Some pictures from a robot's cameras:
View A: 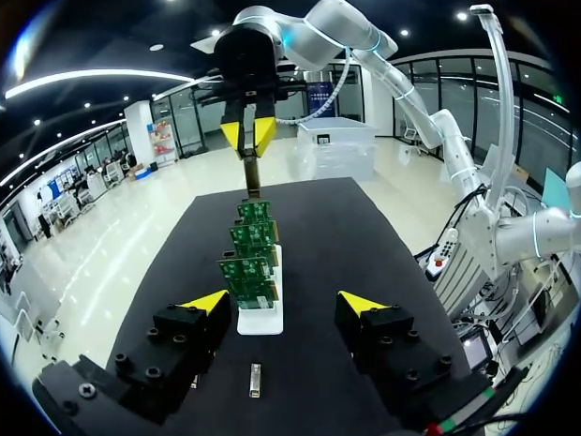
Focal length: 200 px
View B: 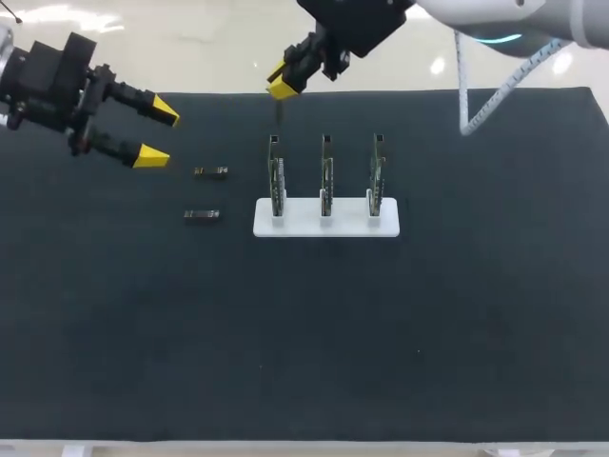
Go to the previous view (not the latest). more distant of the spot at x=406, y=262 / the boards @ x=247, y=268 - the spot at x=406, y=262
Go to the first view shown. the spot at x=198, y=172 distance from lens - 3.92 m
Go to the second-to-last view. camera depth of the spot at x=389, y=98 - 4.30 m
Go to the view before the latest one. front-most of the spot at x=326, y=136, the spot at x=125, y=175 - the spot at x=326, y=136
